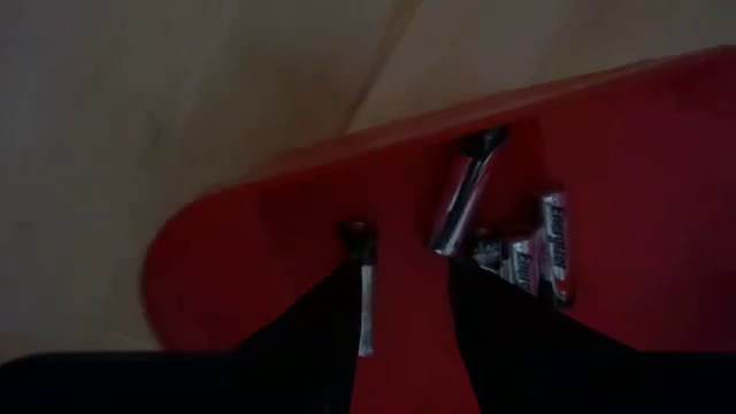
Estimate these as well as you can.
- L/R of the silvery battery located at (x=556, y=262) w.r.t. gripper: right
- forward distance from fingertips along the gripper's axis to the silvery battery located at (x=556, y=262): 2 cm
